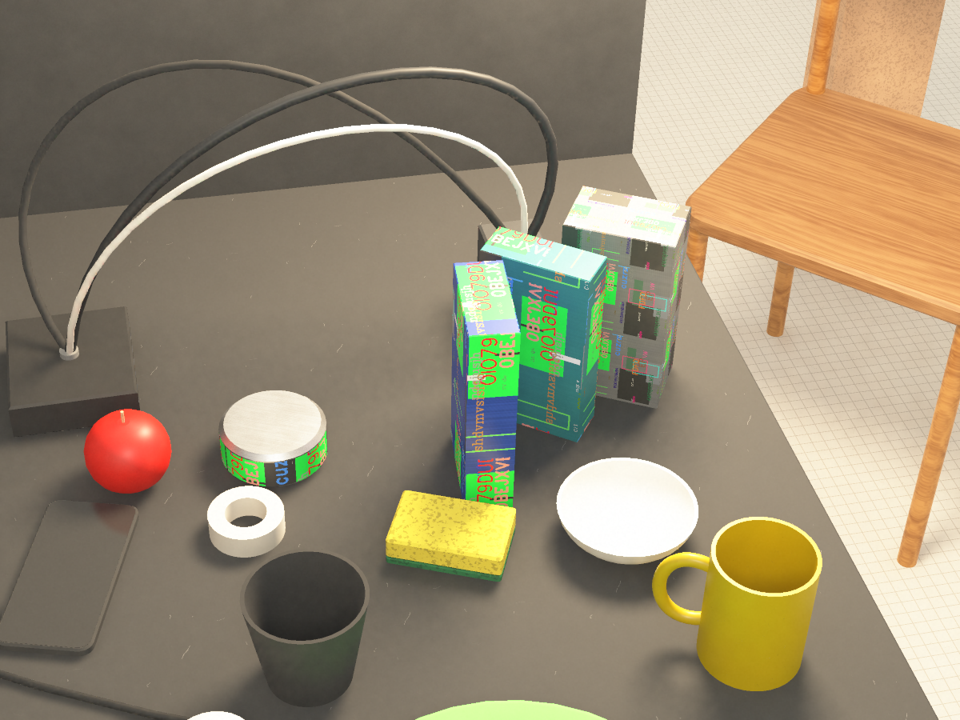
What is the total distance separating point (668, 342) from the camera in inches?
54.33

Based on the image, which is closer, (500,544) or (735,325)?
(500,544)

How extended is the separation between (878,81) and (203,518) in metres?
1.78

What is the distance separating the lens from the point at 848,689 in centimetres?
117.1

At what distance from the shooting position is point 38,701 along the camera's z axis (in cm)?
114.8

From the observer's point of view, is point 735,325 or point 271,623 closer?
point 271,623

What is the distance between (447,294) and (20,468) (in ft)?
1.35

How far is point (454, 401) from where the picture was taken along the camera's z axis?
1316 millimetres

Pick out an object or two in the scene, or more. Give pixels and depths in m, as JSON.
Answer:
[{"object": "box", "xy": [484, 382], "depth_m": 1.218}, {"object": "can", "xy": [273, 438], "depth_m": 1.309}]

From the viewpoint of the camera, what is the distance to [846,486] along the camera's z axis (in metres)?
2.51

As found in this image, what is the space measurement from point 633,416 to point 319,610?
1.138 ft

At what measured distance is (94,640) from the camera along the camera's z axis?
3.881ft

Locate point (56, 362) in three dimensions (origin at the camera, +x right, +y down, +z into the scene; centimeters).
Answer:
(-34.9, 0.2, 137.9)

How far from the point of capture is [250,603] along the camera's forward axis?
1.13 m

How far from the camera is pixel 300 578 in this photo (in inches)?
45.81

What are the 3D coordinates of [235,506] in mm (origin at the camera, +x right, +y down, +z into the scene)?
(-187, 112, 1281)

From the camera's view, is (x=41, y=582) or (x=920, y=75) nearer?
(x=41, y=582)

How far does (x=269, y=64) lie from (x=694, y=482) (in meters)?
0.59
